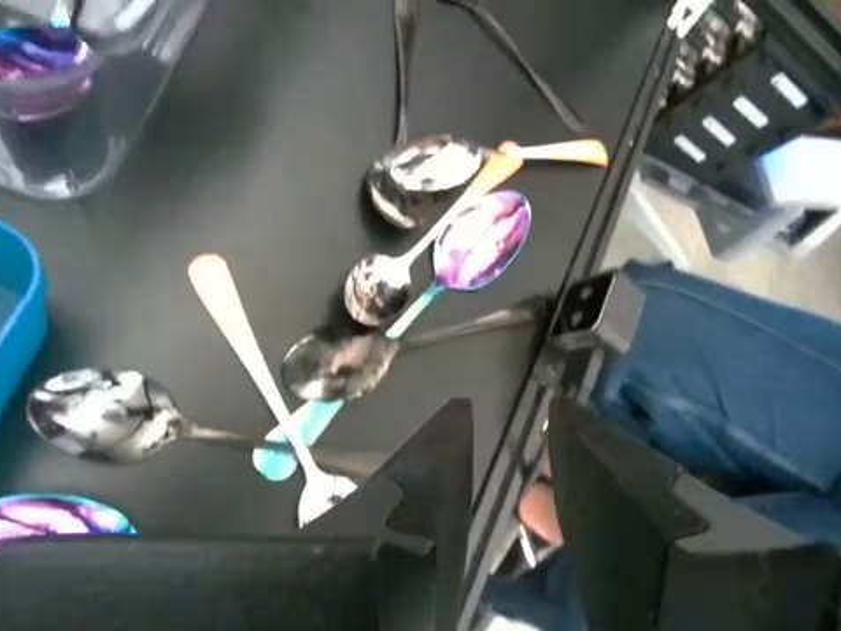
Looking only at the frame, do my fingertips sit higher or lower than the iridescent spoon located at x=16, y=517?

higher

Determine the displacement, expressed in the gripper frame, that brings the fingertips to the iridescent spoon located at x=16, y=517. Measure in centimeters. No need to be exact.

18 to the left; 9 down; 8 forward

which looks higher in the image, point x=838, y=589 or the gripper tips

the gripper tips

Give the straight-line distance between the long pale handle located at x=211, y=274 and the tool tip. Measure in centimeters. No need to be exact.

22

